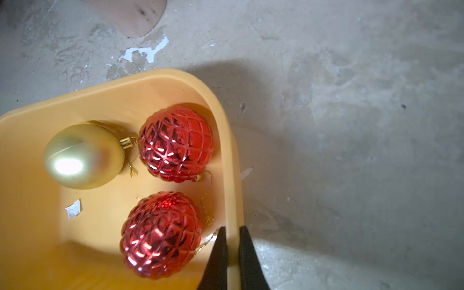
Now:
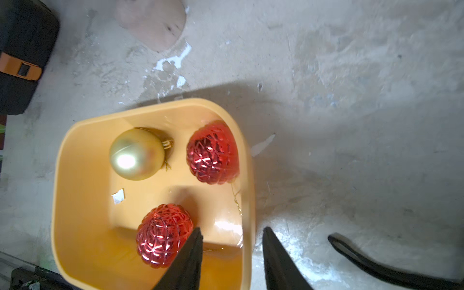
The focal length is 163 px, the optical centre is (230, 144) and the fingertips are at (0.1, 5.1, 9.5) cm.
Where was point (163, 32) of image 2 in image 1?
[134, 15]
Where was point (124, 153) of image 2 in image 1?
[65, 155]
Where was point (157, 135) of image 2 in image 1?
[114, 131]
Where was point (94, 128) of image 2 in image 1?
[34, 121]
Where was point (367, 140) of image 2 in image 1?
[353, 196]
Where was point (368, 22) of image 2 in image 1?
[375, 58]
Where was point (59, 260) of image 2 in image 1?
out of view
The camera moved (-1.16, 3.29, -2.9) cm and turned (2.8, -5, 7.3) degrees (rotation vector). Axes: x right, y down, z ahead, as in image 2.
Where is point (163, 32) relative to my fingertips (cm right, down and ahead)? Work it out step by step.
Match in image 1: (134, 15)
Lens distortion: small
Corrected for the turn = (134, 15) rotated by (-2.8, 5, -7.3) degrees = (141, 44)
Parallax in x = 141 - 163 = -22 px
Pixels from centre = 141 - 230 = -89 px
Depth = (focal length · move right - pixels from centre · move ahead) / parallax = (163 · (-1.16) - (-89) · (-2.9)) / (-22) = (-189.08 - 258.1) / (-22) = -447.18 / (-22) = 20.3 cm
Right of the camera ≈ -8.5 cm
Down from the camera ≈ -13.1 cm
Offset = (right, down, depth) - fingertips = (-8.5, -13.1, 20.3) - (0.1, 5.1, 9.5) = (-8.6, -18.2, 10.8) cm
Is that point where the fingertips would close? no
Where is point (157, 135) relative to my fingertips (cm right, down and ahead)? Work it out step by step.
Match in image 1: (114, 131)
Lens distortion: small
Corrected for the turn = (114, 131) rotated by (-2.8, 5, -7.3) degrees = (134, 153)
Parallax in x = 134 - 157 = -23 px
Pixels from centre = 134 - 230 = -96 px
Depth = (focal length · move right - pixels from centre · move ahead) / parallax = (163 · (-1.16) - (-96) · (-2.9)) / (-23) = (-189.08 - 278.4) / (-23) = -467.48 / (-23) = 20.3 cm
Right of the camera = (x - centre x) · depth / focal length = (157 - 230) · 20.3 / 163 = -9.1 cm
Down from the camera = (y - centre y) · depth / focal length = (135 - 144) · 20.3 / 163 = -1.1 cm
Offset = (right, down, depth) - fingertips = (-9.1, -1.1, 20.3) - (0.1, 5.1, 9.5) = (-9.2, -6.2, 10.8) cm
Is that point where the fingertips would close? no
